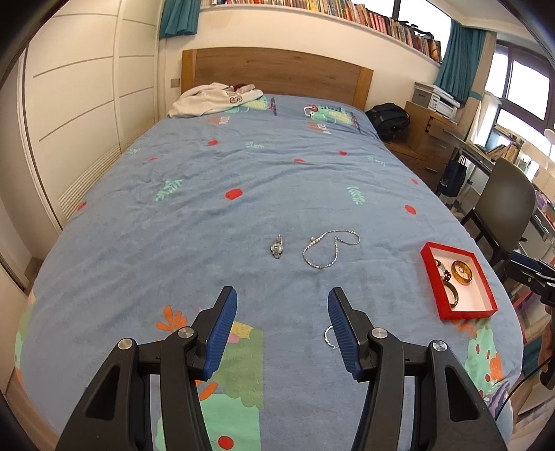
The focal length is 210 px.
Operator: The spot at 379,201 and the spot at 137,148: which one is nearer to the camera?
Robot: The spot at 379,201.
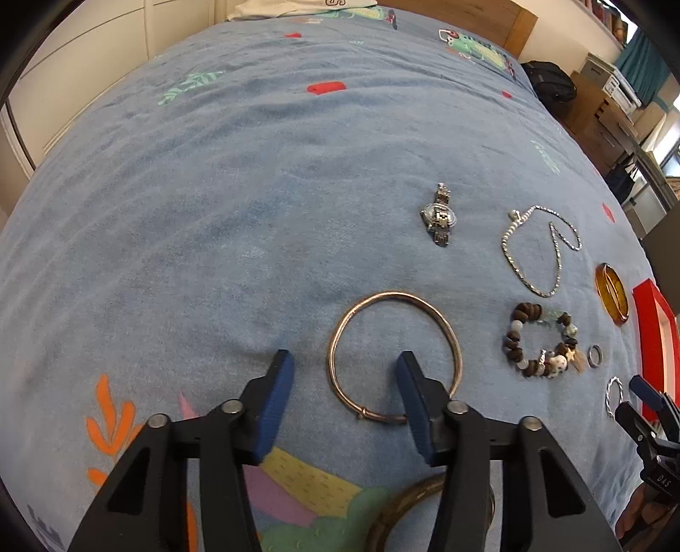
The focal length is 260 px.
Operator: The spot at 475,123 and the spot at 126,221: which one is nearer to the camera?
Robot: The spot at 126,221.
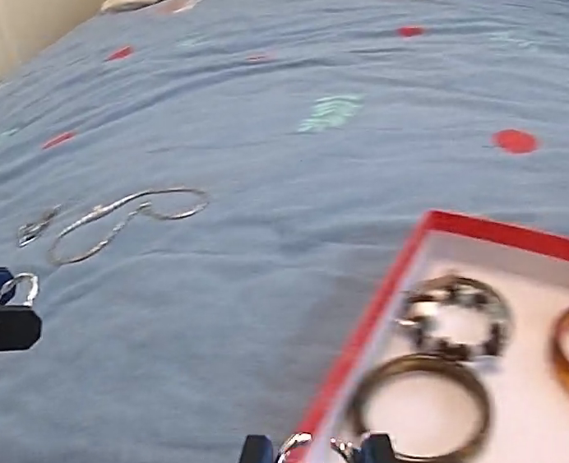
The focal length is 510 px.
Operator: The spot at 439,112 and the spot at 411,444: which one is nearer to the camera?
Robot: The spot at 411,444.
